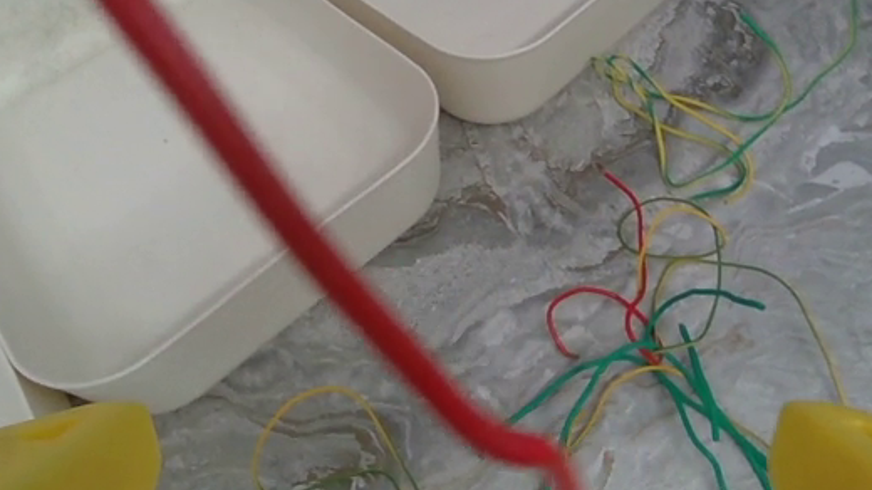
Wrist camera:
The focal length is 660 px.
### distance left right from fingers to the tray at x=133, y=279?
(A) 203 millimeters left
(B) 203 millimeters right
A

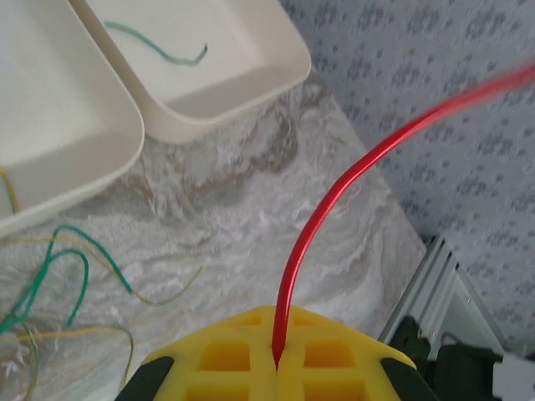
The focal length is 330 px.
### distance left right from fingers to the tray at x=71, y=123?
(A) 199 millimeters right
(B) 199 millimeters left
B

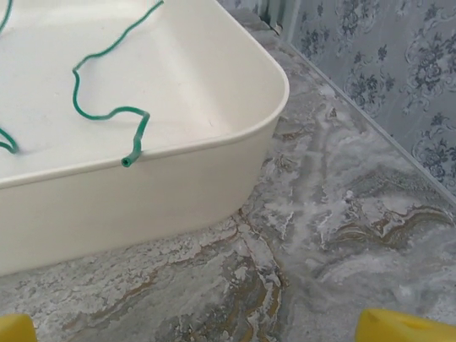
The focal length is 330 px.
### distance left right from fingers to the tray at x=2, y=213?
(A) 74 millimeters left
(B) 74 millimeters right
A

